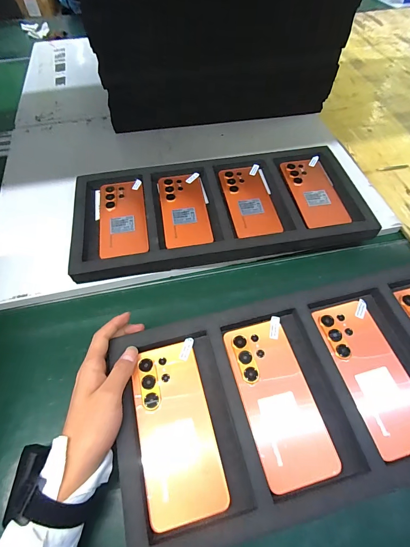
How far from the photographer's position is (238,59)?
2.066ft

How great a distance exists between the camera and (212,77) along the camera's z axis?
64.8cm

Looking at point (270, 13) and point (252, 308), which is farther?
point (270, 13)

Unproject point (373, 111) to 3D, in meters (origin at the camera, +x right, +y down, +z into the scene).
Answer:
(0.406, -0.391, 0.710)

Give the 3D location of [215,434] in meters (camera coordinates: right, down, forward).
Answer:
(0.011, 0.171, 0.313)

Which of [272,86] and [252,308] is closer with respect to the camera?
[252,308]

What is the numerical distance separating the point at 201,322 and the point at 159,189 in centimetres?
27.6

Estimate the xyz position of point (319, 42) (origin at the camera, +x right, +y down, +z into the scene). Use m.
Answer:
(0.229, -0.462, 0.590)

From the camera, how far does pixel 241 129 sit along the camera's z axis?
668mm

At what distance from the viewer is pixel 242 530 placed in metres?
0.268

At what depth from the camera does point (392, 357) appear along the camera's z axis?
35.4 centimetres

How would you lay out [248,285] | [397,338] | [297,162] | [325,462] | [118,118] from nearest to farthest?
[325,462] → [397,338] → [248,285] → [297,162] → [118,118]

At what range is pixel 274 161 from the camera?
1.863 feet

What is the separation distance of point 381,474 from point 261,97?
0.717 m

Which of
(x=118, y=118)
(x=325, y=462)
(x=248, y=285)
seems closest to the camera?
(x=325, y=462)

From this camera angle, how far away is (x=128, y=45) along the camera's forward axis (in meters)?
0.558

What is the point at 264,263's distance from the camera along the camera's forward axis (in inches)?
18.98

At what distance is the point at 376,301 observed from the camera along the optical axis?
39.7cm

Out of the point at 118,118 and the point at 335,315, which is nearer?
the point at 335,315

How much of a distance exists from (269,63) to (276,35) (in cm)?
4.8

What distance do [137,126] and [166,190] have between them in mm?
238

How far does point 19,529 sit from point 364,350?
39.0 cm

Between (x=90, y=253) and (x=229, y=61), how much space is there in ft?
1.680
